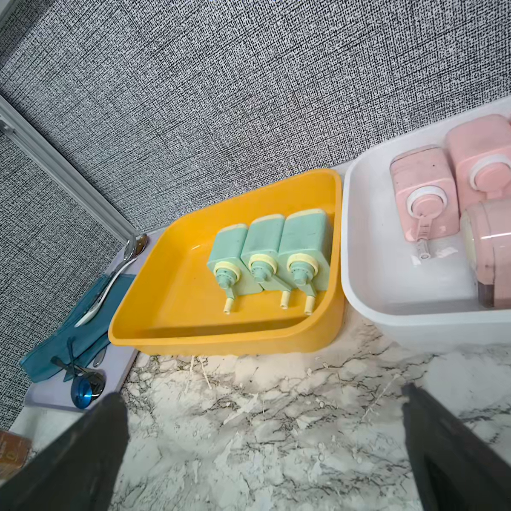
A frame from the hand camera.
[INFO] the white plastic tray @ [414, 297] side relative to gripper (left/right): right
[INFO] the yellow bin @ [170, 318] fingertip range (millimetres): 439
[INFO] forward distance from fingertips along the gripper's pointing direction to the white plastic tray @ [414, 297] (millimetres): 188
